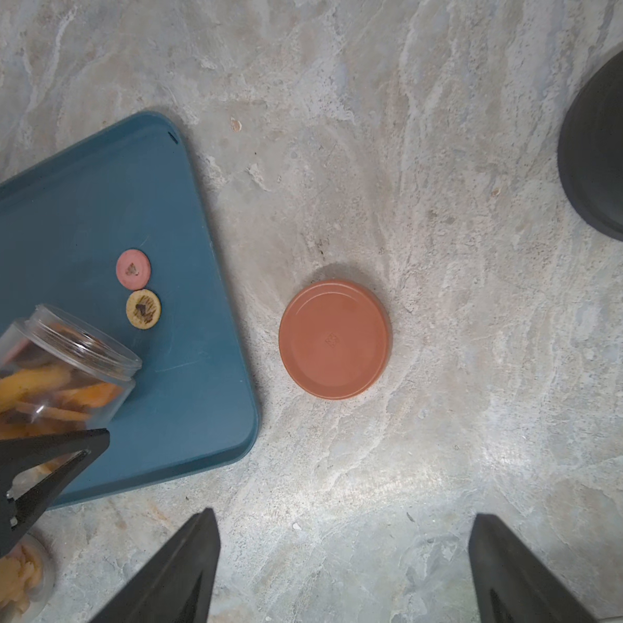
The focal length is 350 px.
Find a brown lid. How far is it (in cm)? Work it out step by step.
Pixel: (335, 338)
Endpoints: (334, 280), (334, 398)
Span in the image = 398 - 280 = 118 px
Real span: about 8.1 cm
Distance = focal length * real span / span in the image = 350 * 8.1 / 118 = 24.0 cm
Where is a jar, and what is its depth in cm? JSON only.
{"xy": [52, 381], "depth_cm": 24.1}
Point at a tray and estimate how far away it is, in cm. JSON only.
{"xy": [31, 245], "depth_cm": 31.7}
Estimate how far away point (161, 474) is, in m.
0.305
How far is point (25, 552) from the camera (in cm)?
32.8
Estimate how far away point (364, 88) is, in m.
0.255
